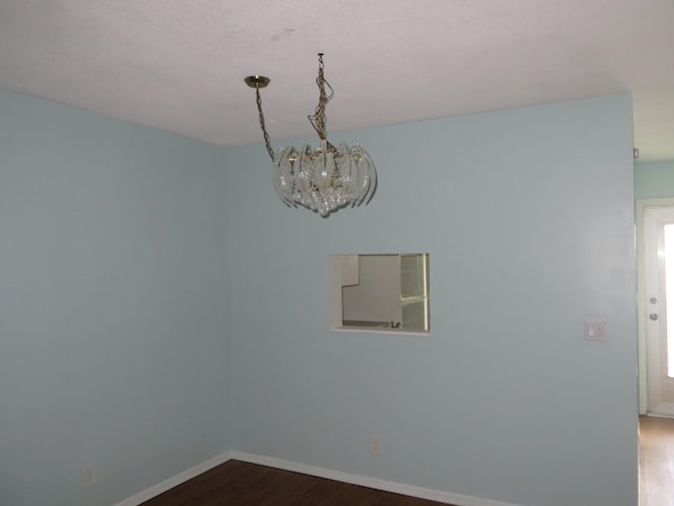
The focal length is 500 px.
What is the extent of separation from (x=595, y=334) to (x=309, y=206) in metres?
1.99

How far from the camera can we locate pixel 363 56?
2.30 metres

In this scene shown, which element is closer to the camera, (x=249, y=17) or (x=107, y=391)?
(x=249, y=17)

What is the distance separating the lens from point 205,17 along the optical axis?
1923mm

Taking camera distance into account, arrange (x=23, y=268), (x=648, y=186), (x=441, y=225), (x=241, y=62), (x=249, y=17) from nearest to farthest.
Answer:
(x=249, y=17)
(x=241, y=62)
(x=23, y=268)
(x=441, y=225)
(x=648, y=186)

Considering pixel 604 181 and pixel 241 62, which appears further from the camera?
pixel 604 181

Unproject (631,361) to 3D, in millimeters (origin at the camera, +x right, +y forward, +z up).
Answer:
(1700, 2874, -627)

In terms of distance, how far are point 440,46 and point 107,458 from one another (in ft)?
10.1

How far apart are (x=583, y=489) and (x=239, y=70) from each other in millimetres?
3062

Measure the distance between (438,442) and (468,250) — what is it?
1315mm

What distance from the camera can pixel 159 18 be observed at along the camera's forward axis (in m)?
1.94

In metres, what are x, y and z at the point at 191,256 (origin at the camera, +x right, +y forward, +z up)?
(-1.12, 3.87, -0.03)

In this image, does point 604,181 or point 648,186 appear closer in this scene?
point 604,181

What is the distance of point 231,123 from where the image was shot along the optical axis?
11.4 ft

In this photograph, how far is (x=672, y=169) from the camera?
16.2 ft

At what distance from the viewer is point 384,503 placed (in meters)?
3.33

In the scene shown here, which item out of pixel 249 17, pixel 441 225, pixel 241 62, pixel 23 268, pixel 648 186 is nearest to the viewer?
pixel 249 17

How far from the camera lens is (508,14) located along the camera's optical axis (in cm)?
191

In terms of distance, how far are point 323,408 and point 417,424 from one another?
0.74 metres

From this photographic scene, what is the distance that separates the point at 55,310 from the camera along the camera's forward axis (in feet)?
9.62

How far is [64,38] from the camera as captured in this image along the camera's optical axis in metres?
2.11

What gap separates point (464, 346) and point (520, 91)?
63.5 inches

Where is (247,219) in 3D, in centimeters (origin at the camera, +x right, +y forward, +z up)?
(-74, 415, 27)
